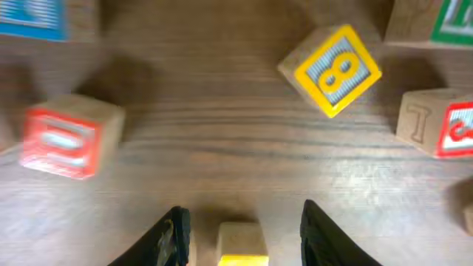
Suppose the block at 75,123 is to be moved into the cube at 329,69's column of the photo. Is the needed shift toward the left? No.
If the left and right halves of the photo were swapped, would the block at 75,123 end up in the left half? No.
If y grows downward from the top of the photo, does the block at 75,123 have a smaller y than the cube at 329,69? No.
